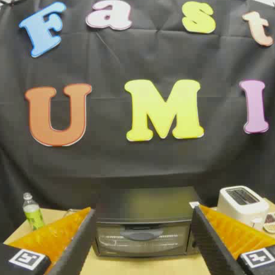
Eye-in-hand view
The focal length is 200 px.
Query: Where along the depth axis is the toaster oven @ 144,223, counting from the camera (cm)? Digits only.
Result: 44.2
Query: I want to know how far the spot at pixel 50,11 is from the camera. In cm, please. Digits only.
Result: 80.9
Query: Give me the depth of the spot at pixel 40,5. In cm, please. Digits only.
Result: 79.6
